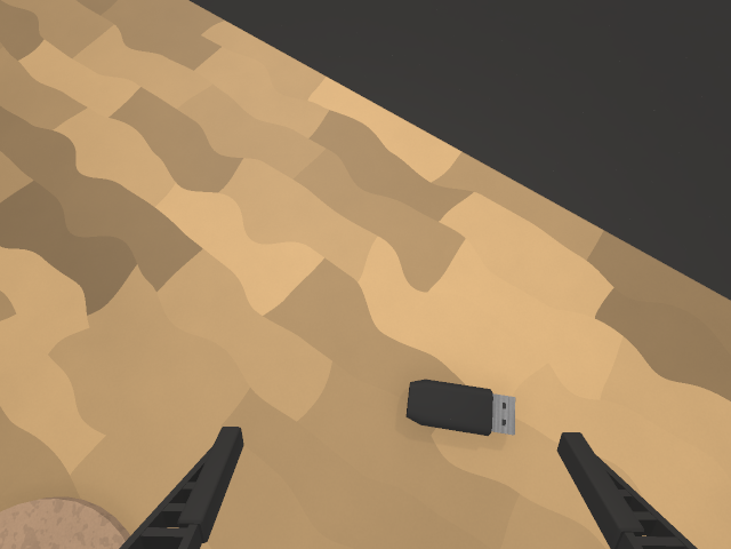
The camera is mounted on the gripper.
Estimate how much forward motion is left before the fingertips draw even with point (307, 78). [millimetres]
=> Around 163 mm
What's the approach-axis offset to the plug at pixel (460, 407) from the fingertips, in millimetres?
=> Around 31 mm
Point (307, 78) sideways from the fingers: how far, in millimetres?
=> 46 mm to the left
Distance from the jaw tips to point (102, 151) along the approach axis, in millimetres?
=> Around 131 mm
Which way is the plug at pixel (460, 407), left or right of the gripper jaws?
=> Right
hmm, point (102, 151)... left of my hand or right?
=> Left
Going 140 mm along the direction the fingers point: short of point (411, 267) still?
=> No
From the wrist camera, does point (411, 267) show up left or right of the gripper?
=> Right
